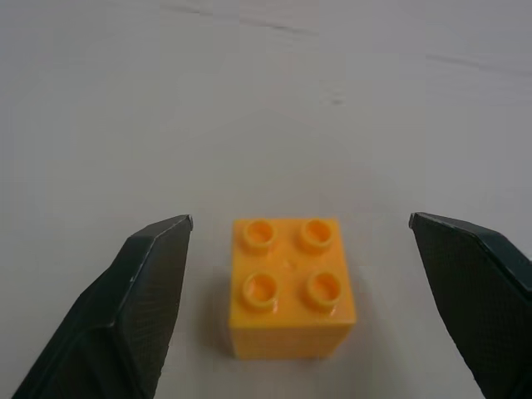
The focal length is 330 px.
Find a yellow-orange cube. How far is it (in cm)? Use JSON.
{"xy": [293, 303], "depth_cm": 8.5}
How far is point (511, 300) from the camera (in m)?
0.060
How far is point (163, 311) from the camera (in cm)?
7.3
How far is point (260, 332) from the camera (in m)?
0.085
